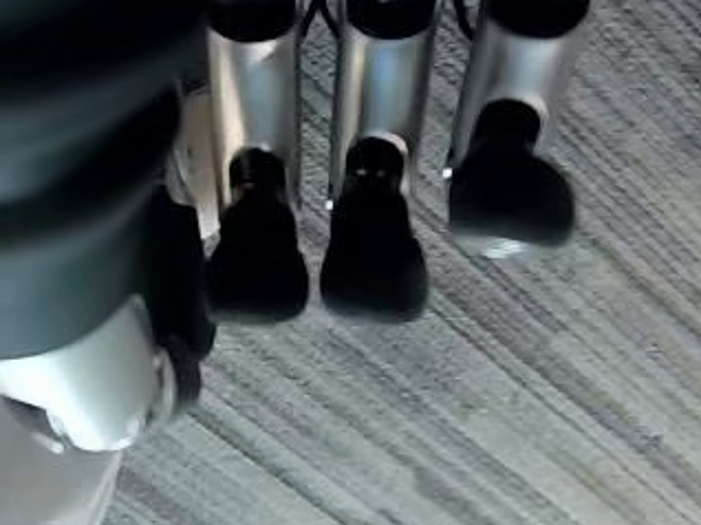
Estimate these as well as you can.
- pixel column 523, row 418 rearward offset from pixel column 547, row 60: 62cm
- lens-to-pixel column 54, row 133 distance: 6cm
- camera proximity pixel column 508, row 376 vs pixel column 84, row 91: pixel column 84, row 91
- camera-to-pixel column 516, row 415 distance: 74cm
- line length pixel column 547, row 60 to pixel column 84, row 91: 9cm
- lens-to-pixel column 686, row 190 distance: 64cm
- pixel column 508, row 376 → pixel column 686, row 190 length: 23cm
